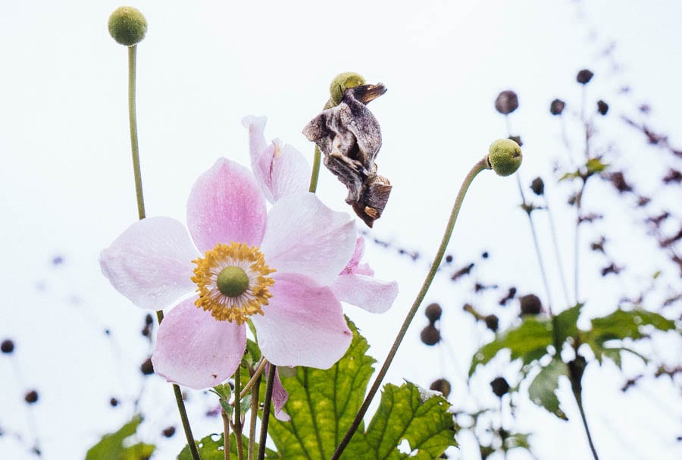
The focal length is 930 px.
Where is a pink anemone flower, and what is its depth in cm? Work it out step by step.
Pixel: (239, 276)
Endpoints: (111, 281), (341, 276)
Size in pixels = √((341 − 111)² + (281 − 276)²) = 230 px
Physical size ≈ 5.9 cm
Distance from the camera = focal length × physical size ÷ size in pixels = 930 × 5.9 ÷ 230 = 23.9 cm
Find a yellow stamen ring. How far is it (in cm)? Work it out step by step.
Pixel: (214, 283)
Endpoints: (222, 243), (242, 323)
Size in pixels = √((242 − 222)² + (323 − 243)²) = 82 px
Physical size ≈ 2.1 cm
Distance from the camera = focal length × physical size ÷ size in pixels = 930 × 2.1 ÷ 82 = 23.8 cm
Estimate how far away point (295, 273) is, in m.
0.238
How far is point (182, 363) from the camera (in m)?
0.234
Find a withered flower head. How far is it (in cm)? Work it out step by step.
Pixel: (353, 148)
Endpoints: (344, 91), (370, 226)
Size in pixels = √((370 − 344)² + (226 − 91)²) = 137 px
Physical size ≈ 3.5 cm
Distance from the camera = focal length × physical size ÷ size in pixels = 930 × 3.5 ÷ 137 = 23.8 cm
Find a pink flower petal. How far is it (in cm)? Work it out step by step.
Pixel: (301, 324)
Endpoints: (273, 276), (333, 364)
Size in pixels = √((333 − 273)² + (364 − 276)²) = 107 px
Physical size ≈ 2.7 cm
Distance from the camera = focal length × physical size ÷ size in pixels = 930 × 2.7 ÷ 107 = 23.5 cm
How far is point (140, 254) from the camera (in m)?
0.235
